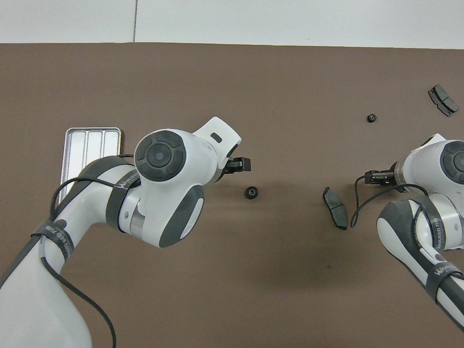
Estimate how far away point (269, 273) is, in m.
0.85
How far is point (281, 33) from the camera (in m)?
0.94
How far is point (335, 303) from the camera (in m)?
0.84
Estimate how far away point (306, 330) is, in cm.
82.6
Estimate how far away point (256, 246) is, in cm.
85.5
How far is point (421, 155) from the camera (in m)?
0.57
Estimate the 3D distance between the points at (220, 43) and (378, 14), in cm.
46.3
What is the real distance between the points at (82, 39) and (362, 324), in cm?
107.7
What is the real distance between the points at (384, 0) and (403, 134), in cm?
40.4
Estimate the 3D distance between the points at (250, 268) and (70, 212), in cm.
49.0
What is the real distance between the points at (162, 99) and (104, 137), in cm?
18.4
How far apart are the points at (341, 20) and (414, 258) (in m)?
0.72
